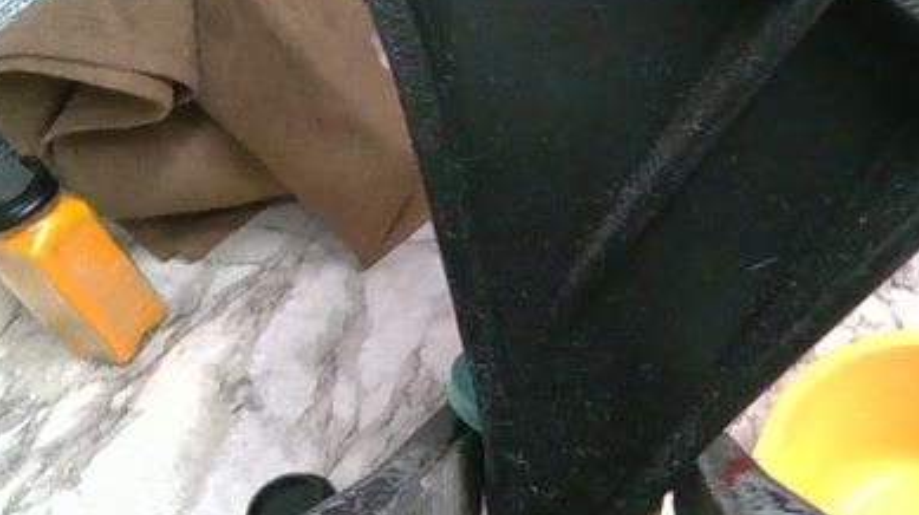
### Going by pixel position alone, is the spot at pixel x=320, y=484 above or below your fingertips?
The spot at pixel x=320, y=484 appears below the fingertips in the picture.

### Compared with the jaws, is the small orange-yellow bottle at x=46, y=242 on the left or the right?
Left!

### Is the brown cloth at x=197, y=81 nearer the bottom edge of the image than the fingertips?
No.

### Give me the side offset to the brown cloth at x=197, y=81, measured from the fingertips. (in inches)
Something like 7.1 inches left.

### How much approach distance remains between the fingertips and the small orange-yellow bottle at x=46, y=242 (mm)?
Approx. 215 millimetres.

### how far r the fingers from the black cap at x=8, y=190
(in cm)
That's about 37.7 centimetres.

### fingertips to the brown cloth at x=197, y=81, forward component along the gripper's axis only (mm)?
About 282 millimetres along the axis.

